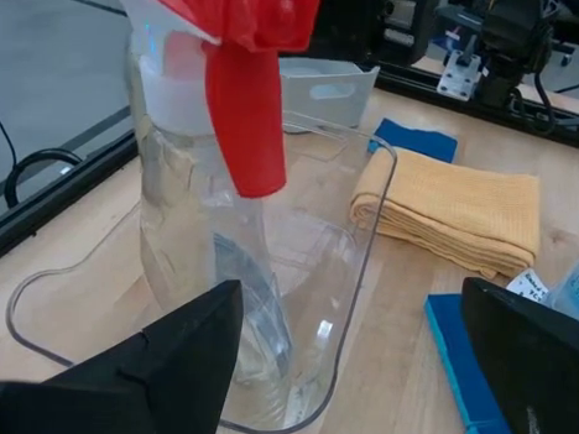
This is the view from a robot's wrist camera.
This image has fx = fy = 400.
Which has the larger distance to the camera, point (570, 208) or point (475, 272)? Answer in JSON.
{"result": "point (570, 208)"}
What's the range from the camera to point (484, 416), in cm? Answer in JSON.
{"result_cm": 27}
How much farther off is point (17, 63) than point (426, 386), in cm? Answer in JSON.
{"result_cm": 205}
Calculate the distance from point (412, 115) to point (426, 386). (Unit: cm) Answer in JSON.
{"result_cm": 41}
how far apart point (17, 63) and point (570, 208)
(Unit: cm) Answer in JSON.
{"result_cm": 279}
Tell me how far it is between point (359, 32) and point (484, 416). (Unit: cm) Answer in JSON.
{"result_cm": 26}
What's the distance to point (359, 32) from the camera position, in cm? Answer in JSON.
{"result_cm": 21}
